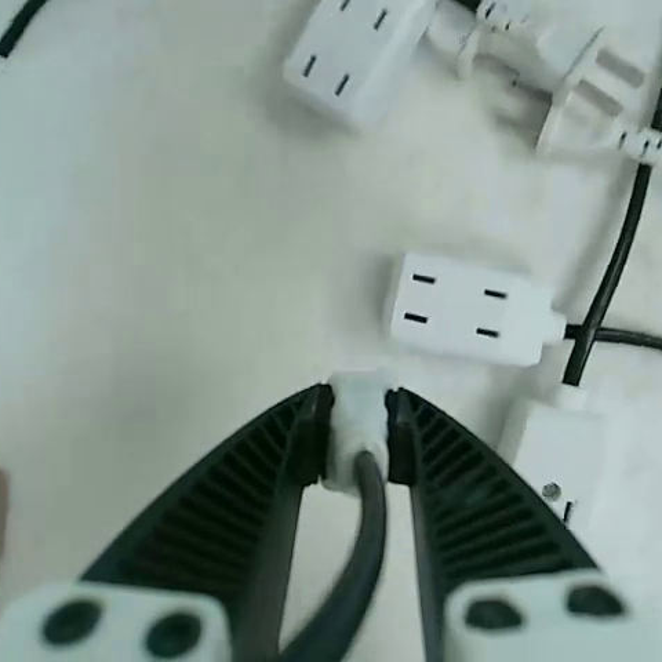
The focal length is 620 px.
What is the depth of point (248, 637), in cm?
7.8
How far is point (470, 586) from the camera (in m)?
0.080
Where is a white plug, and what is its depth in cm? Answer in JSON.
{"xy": [552, 442], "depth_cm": 20.1}
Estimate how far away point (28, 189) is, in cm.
20.5
